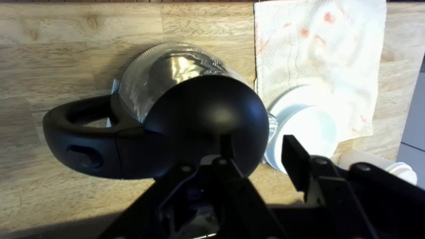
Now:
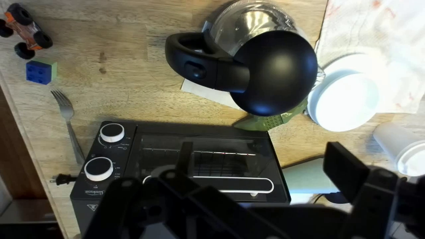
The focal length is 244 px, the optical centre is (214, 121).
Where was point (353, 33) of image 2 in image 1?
[290, 65]
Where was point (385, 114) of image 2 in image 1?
[344, 141]
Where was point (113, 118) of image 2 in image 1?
[2, 234]
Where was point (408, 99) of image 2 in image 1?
[361, 122]
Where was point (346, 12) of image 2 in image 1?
[277, 45]
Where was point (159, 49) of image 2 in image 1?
hidden
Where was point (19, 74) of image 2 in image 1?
out of view
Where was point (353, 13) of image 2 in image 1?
[284, 44]
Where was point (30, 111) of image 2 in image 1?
out of view
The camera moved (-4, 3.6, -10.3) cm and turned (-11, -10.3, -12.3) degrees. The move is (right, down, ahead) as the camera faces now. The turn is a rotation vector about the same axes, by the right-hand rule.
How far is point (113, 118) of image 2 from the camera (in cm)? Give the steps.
In image 1: (2, 234)
Lens distortion: small
Without the rotation = (2, 234) rotated by (11, 10.3, 12.3) degrees = (66, 137)
Shift in x = 66 - 113 = -47 px
Pixels from centre = 66 - 214 = -148 px
Depth = (focal length × move right - pixels from centre × move ahead) / shift = (244 × (-4) - (-148) × (-10.3)) / (-47) = (-976 - 1524.4) / (-47) = -2500.4 / (-47) = 53.2 cm
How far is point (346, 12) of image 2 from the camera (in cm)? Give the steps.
In image 1: (277, 45)
Lens distortion: small
Without the rotation = (277, 45) rotated by (11, 10.3, 12.3) degrees = (357, 5)
Shift in x = 357 - 346 = 11 px
Pixels from centre = 357 - 214 = 143 px
Depth = (focal length × move right - pixels from centre × move ahead) / shift = (244 × (-4) - 143 × (-10.3)) / 11 = (-976 - (-1472.9)) / 11 = 496.9 / 11 = 45.2 cm
